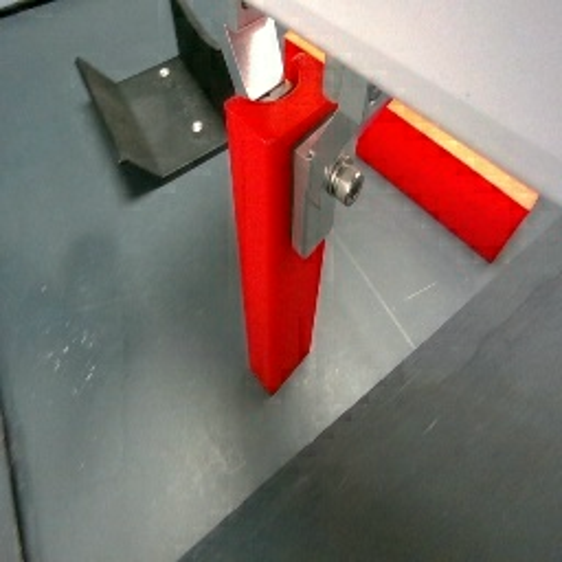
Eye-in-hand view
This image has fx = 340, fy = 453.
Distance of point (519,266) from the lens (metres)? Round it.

It's about 0.25 metres away.

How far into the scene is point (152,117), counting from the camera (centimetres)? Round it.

Roughly 33 centimetres.

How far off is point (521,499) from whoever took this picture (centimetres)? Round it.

13 centimetres, roughly.

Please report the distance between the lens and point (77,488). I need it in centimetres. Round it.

It's about 20 centimetres away.

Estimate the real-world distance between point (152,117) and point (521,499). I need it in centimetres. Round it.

It's about 34 centimetres.

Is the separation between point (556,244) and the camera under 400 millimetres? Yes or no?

Yes

